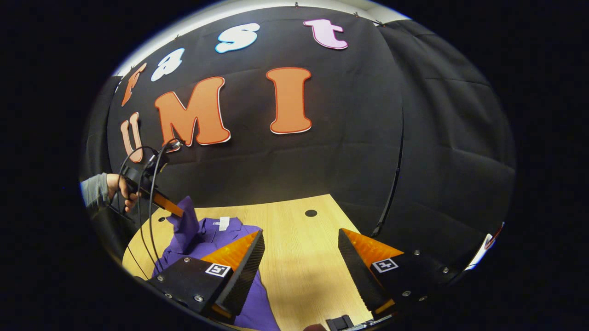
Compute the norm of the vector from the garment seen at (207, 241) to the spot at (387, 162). 36.0 in
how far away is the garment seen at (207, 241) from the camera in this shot 16.7 in
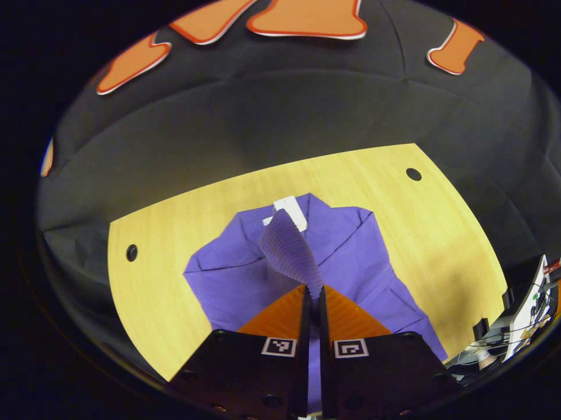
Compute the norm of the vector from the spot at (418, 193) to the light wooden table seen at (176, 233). 28.4 in
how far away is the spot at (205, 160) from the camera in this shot 16.8 in
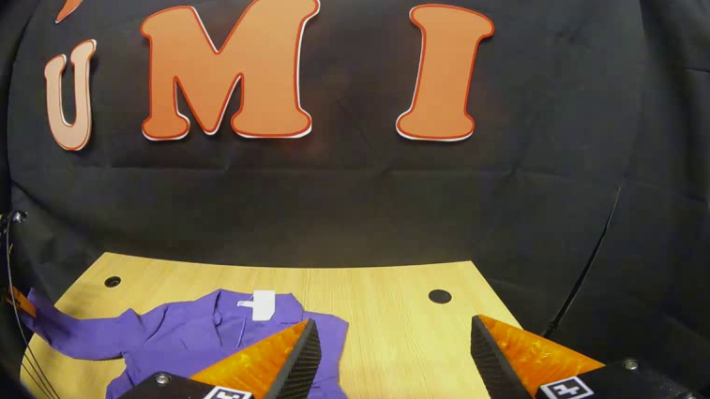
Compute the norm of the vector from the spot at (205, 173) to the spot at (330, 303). 16.0 in
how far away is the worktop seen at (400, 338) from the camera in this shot 20.2 in
